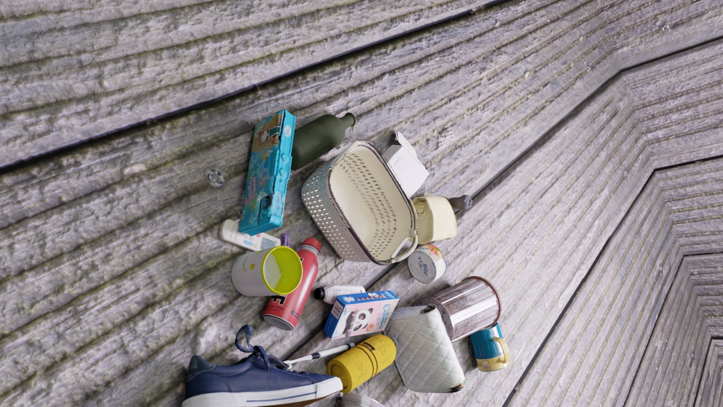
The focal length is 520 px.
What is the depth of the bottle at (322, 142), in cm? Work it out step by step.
Endpoints: (291, 153), (355, 116)
Physical size ~ 15.3 cm
Size in pixels = sqrt((355 - 291)**2 + (153 - 116)**2) = 74 px
Depth = focal length * physical size / size in pixels = 520 * 15.3 / 74 = 107.5 cm
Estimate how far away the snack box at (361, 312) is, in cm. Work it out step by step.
Endpoints: (327, 318), (394, 310)
Physical size ~ 13.9 cm
Size in pixels = sqrt((394 - 327)**2 + (318 - 310)**2) = 67 px
Depth = focal length * physical size / size in pixels = 520 * 13.9 / 67 = 107.9 cm
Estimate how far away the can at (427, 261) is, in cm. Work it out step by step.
Endpoints: (409, 272), (443, 254)
Physical size ~ 8.9 cm
Size in pixels = sqrt((443 - 409)**2 + (272 - 254)**2) = 38 px
Depth = focal length * physical size / size in pixels = 520 * 8.9 / 38 = 121.8 cm
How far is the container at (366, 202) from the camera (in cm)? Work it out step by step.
Endpoints: (333, 157), (402, 260)
Physical size ~ 25.4 cm
Size in pixels = sqrt((402 - 333)**2 + (260 - 157)**2) = 124 px
Depth = focal length * physical size / size in pixels = 520 * 25.4 / 124 = 106.5 cm
